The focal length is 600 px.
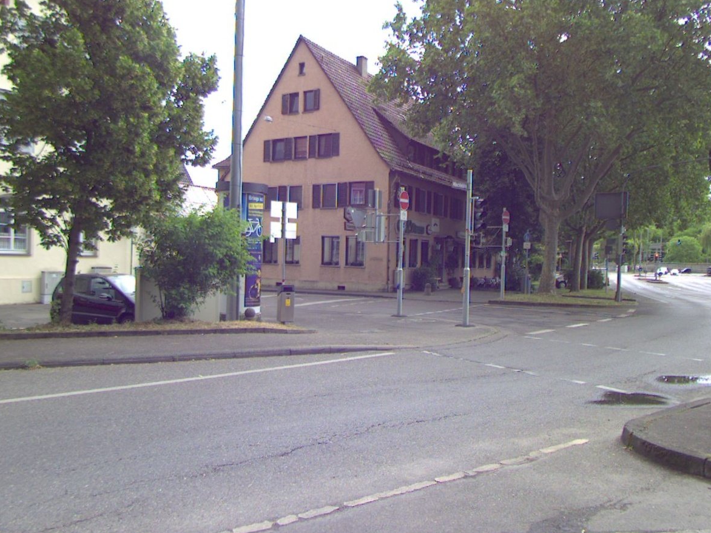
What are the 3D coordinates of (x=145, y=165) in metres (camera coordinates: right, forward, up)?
(-3.79, 10.60, 1.75)

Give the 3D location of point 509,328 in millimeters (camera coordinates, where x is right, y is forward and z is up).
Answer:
(3751, 14867, -1480)

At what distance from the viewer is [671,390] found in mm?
7872

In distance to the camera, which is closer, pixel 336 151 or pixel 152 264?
pixel 152 264

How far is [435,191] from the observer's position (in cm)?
3865

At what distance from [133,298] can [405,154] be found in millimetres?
27955

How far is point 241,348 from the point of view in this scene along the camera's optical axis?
375 inches

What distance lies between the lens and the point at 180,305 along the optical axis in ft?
38.6

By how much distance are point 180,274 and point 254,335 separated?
96.1 inches

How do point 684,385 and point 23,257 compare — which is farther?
point 23,257

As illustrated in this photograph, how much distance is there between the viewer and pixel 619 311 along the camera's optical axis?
73.2 feet

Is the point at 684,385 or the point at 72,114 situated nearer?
the point at 684,385

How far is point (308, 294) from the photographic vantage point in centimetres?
2703

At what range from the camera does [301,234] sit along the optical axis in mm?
35268

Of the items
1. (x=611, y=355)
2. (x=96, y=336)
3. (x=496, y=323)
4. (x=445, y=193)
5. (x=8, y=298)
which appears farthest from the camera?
(x=445, y=193)

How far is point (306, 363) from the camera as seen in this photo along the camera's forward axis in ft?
29.1

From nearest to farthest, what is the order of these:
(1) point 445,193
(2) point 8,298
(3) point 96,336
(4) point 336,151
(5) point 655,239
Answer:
(3) point 96,336 → (2) point 8,298 → (4) point 336,151 → (1) point 445,193 → (5) point 655,239

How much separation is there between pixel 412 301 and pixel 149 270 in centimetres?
1451

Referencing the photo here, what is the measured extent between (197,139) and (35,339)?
4.61m

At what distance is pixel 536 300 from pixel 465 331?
13.9 m

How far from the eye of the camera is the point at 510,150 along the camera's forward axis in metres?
35.4

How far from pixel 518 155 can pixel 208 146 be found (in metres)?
23.7

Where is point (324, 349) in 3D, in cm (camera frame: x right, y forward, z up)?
(-54, 1025, -138)
